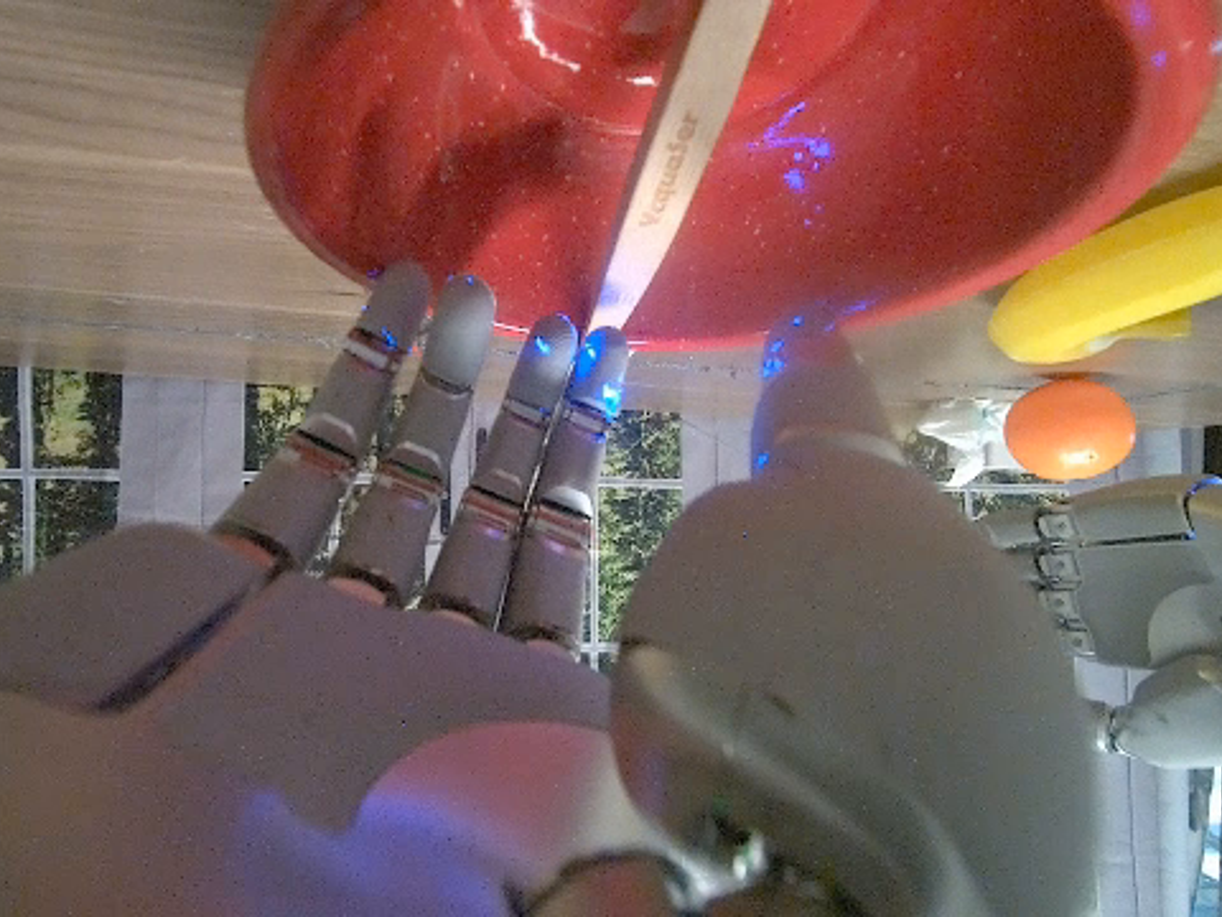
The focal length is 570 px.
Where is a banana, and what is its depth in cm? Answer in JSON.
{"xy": [1167, 255], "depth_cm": 19.1}
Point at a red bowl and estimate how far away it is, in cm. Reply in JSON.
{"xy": [477, 141], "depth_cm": 15.3}
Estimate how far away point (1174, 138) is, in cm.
8.7
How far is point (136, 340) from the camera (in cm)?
51.1
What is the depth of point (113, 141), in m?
0.199
